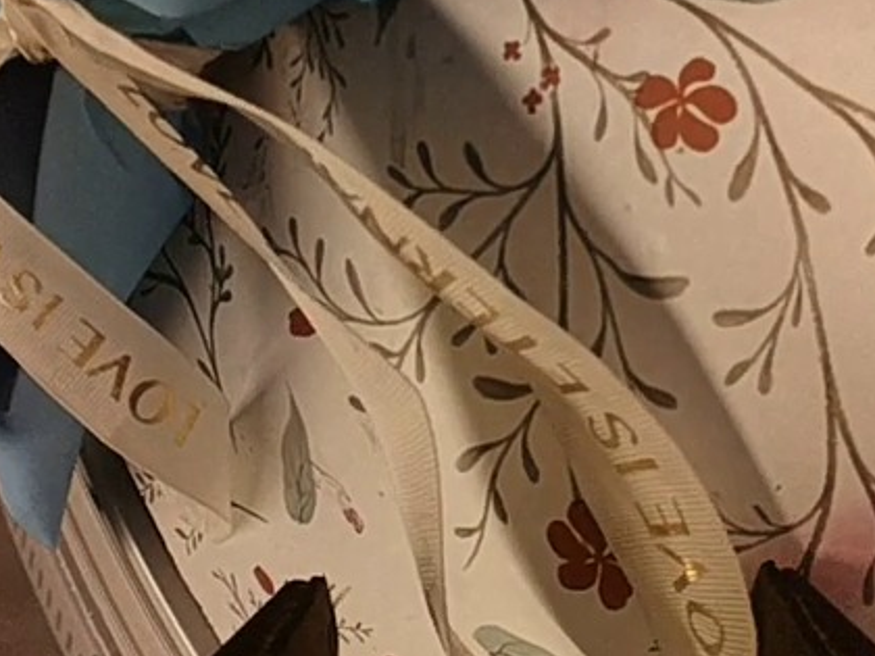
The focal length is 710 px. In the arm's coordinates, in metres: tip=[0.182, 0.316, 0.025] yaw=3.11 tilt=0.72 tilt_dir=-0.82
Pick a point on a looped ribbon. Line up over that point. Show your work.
Looped ribbon: at (84, 348)
Where the gripper would land: (600, 570)
Gap right in the image ≈ -0.080 m
Gap up in the image ≈ 0.036 m
Image right, in the arm's axes = (cos(yaw), sin(yaw)) = (cos(3.11), sin(3.11)) = (-1.000, 0.032)
Image up, in the arm's axes = (-sin(yaw), cos(yaw)) = (-0.032, -1.000)
Move = gap right × image right + gap up × image up = -0.080 × (-1.000, 0.032) + 0.036 × (-0.032, -1.000) = (0.079, -0.039) m
Target = tip + move = (0.182, 0.316) + (0.079, -0.039) = (0.261, 0.277) m
Length of the move = √(0.079² + (-0.039)²) = 0.088 m
Already lined up (within 0.02 m)? 0.088 ≥ 0.02, so no
